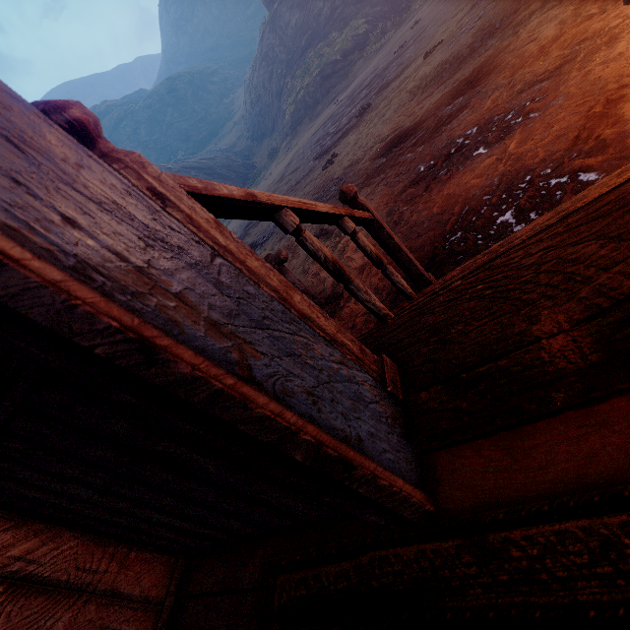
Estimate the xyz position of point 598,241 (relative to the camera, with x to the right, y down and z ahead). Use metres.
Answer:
(0.72, -0.18, 0.79)

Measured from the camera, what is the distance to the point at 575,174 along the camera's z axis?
90.7 inches

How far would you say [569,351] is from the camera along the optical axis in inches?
27.1

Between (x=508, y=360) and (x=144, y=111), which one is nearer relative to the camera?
(x=508, y=360)

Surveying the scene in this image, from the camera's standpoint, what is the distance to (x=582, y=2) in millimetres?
3840

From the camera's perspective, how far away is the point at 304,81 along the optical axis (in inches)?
884

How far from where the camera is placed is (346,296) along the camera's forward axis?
3639 mm

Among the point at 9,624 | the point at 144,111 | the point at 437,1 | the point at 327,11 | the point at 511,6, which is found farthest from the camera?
the point at 144,111

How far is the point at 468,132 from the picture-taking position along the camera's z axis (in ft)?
13.0

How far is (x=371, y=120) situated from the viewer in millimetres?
8320

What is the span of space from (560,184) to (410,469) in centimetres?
262

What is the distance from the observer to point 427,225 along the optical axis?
10.9ft

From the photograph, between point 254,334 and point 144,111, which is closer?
point 254,334

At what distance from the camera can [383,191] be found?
4734 mm

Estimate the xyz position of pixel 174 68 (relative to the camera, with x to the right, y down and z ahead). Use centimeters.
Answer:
(-3187, -5602, 7156)

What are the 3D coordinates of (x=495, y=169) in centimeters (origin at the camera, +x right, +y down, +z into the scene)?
(175, -140, 304)

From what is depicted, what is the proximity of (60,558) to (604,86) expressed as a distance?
14.9ft

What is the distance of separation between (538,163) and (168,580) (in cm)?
366

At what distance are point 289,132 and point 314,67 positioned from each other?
4.36 meters

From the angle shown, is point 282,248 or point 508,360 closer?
point 508,360

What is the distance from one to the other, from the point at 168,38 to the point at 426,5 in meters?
83.3

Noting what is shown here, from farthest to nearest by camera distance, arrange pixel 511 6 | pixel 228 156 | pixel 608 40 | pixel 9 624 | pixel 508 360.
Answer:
pixel 228 156, pixel 511 6, pixel 608 40, pixel 9 624, pixel 508 360

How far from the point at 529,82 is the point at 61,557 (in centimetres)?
538
